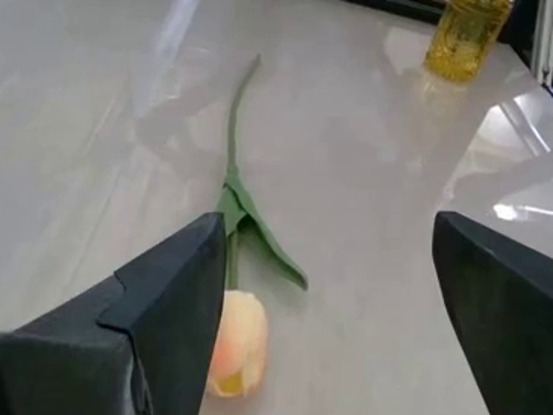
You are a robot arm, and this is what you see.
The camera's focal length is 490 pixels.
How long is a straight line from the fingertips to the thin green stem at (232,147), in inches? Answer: 10.2 inches
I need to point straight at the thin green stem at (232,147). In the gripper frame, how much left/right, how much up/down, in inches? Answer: left by 2.0 inches and down by 2.6 inches
